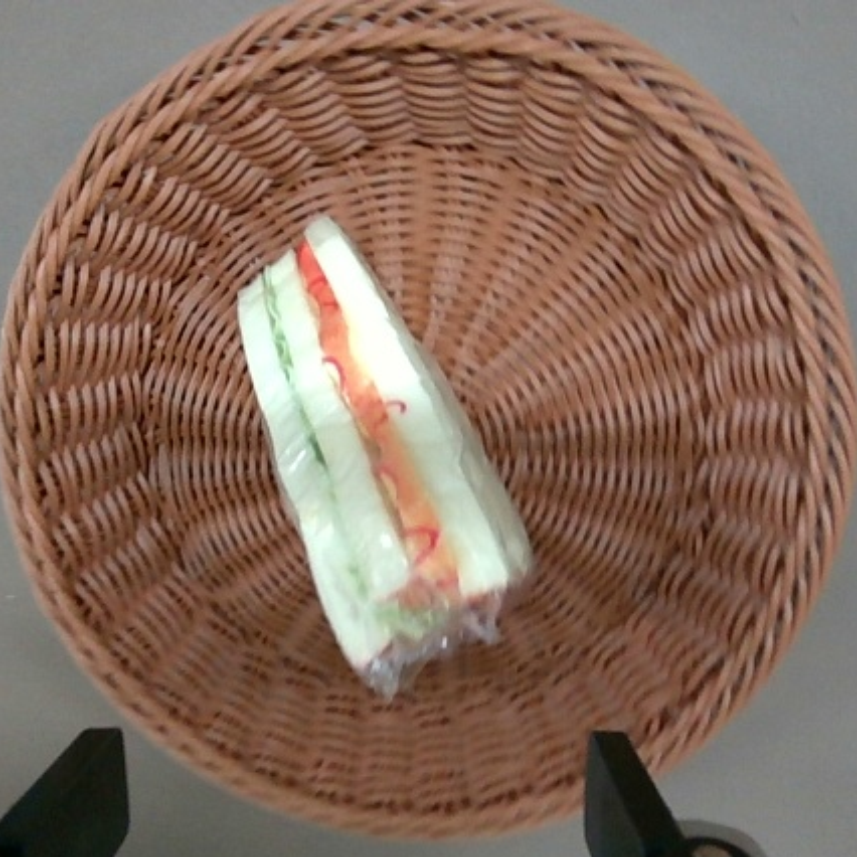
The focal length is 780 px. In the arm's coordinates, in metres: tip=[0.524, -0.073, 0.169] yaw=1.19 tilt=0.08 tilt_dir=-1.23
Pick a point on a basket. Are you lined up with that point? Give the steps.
Basket: pixel (654, 302)
Going straight down, the gripper lands at: (379, 668)
Error right in the picture ≈ 0.092 m
Error up in the picture ≈ 0.092 m
Picture right, in the arm's axes = (cos(yaw), sin(yaw)) = (cos(1.19), sin(1.19)) = (0.372, 0.928)
Picture up, in the arm's axes = (-sin(yaw), cos(yaw)) = (-0.928, 0.372)
Move = error right · picture right + error up · picture up = 0.092 · (0.372, 0.928) + 0.092 · (-0.928, 0.372) = (-0.051, 0.120) m
New position = tip + move = (0.524, -0.073) + (-0.051, 0.120) = (0.473, 0.047) m
Distance to move = √((-0.051)² + 0.120²) = 0.130 m
Lined up (within 0.02 m)? 0.130 ≥ 0.02, so no
